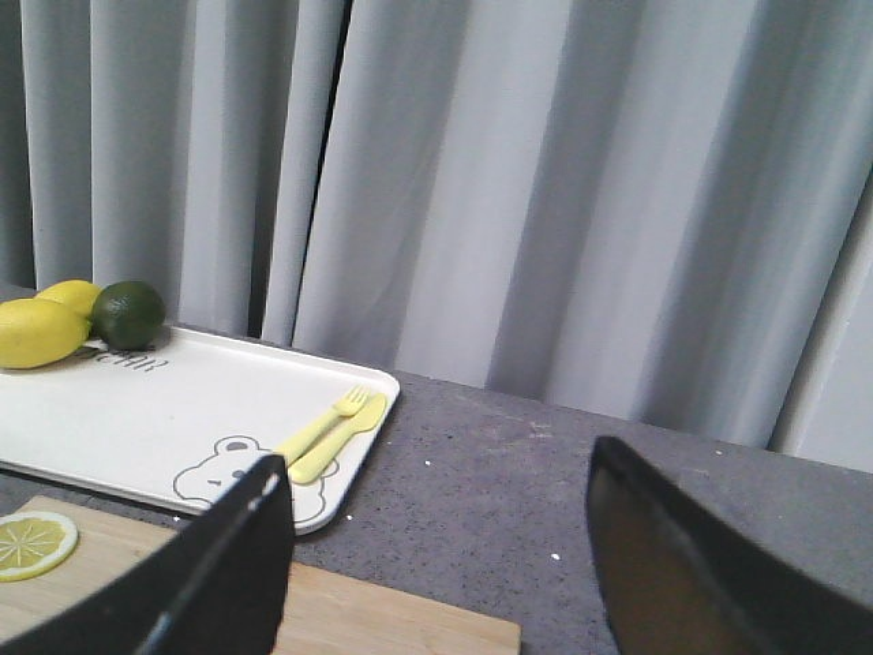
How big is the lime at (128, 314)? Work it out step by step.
True size ≈ 6.7 cm
Edge pixels: (128, 281), (128, 350)
Size in pixels = 350 - 281 = 69 px
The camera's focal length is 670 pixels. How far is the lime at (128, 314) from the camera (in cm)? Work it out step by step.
Distance from the camera = focal length × true size / size in pixels = 670 × 6.7 / 69 = 65.1 cm
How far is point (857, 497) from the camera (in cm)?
63.1
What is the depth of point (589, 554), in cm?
49.7
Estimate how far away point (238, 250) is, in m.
0.734
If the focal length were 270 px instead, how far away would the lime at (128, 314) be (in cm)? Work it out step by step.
Distance from the camera = focal length × true size / size in pixels = 270 × 6.7 / 69 = 26.2 cm
